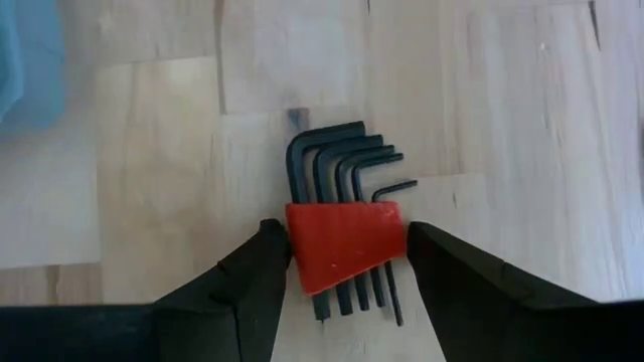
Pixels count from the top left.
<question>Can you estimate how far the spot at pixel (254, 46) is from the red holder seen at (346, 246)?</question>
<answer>68 millimetres or so.</answer>
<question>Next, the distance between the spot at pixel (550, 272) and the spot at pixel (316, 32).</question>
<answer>I get 105 millimetres.</answer>
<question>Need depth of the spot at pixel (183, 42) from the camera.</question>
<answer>I'd say 103 millimetres.</answer>
